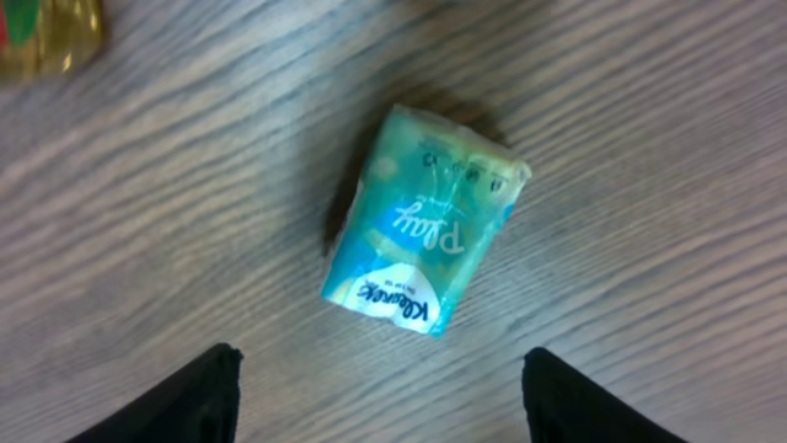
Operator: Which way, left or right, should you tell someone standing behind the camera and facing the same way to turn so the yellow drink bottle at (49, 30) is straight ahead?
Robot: Left
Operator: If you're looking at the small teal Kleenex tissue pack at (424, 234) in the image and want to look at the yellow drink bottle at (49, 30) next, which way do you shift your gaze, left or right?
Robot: Left
